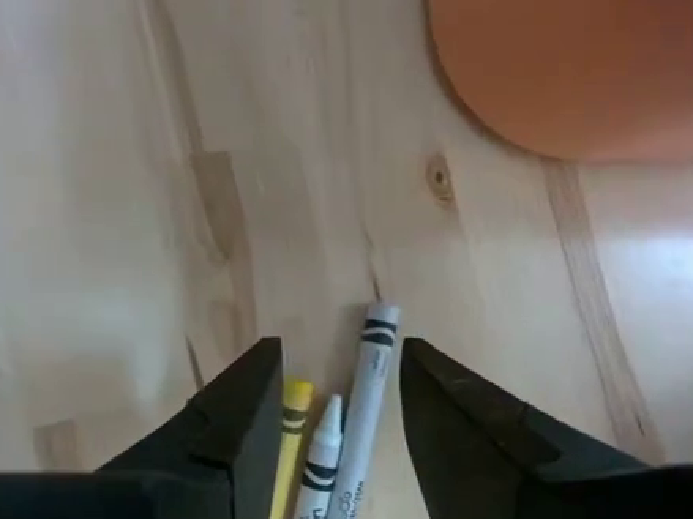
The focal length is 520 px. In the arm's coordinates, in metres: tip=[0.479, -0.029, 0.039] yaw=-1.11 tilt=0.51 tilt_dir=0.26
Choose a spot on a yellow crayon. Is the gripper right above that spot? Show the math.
Yellow crayon: at (297, 393)
Going straight down, the gripper lands at: (326, 365)
Offset right in the image ≈ -0.008 m
Offset up in the image ≈ -0.007 m
Image right, in the arm's axes = (cos(yaw), sin(yaw)) = (cos(-1.11), sin(-1.11)) = (0.445, -0.896)
Image up, in the arm's axes = (-sin(yaw), cos(yaw)) = (0.896, 0.445)
Move = offset right × image right + offset up × image up = -0.008 × (0.445, -0.896) + (-0.007) × (0.896, 0.445) = (-0.010, 0.004) m
Target = tip + move = (0.479, -0.029) + (-0.010, 0.004) = (0.469, -0.025) m
Length of the move = √((-0.010)² + 0.004²) = 0.011 m
Lined up (within 0.02 m)? 0.011 < 0.02, so yes
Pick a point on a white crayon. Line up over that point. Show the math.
White crayon: at (385, 314)
Going straight down, the gripper lands at: (326, 365)
Offset right in the image ≈ 0.016 m
Offset up in the image ≈ 0.014 m
Image right, in the arm's axes = (cos(yaw), sin(yaw)) = (cos(-1.11), sin(-1.11)) = (0.445, -0.896)
Image up, in the arm's axes = (-sin(yaw), cos(yaw)) = (0.896, 0.445)
Move = offset right × image right + offset up × image up = 0.016 × (0.445, -0.896) + 0.014 × (0.896, 0.445) = (0.020, -0.008) m
Target = tip + move = (0.479, -0.029) + (0.020, -0.008) = (0.499, -0.037) m
Length of the move = √(0.020² + (-0.008)²) = 0.022 m
Already lined up (within 0.02 m)? 0.022 ≥ 0.02, so no
